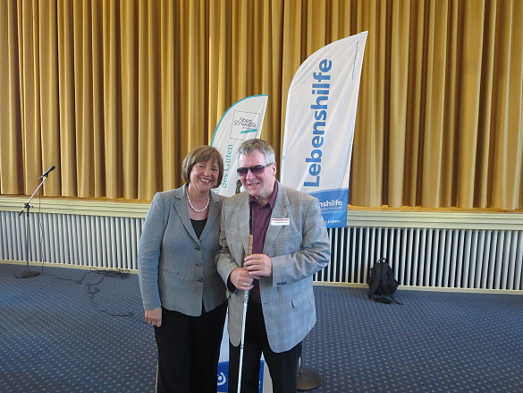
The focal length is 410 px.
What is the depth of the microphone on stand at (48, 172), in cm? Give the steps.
Edge pixels: (55, 165), (41, 179)
Physical size ≈ 23.7 cm
Apparent size = √((55 − 41)² + (179 − 165)²) = 20 px
Distance = focal length × physical size ÷ apparent size = 410 × 23.7 ÷ 20 = 485.9 cm
